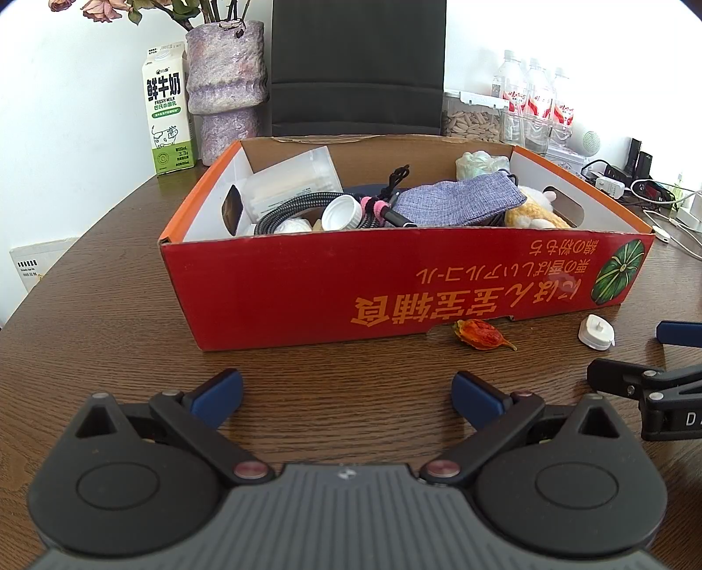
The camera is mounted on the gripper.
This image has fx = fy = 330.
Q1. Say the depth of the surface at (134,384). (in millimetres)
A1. 152 millimetres

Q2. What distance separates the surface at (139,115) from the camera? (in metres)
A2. 0.491 metres

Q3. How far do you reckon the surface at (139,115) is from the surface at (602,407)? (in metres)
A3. 0.760 metres

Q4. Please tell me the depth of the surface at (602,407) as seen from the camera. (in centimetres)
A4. 7.1 centimetres

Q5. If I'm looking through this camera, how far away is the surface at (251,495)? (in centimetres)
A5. 5.0 centimetres

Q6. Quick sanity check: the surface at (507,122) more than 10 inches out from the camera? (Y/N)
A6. Y

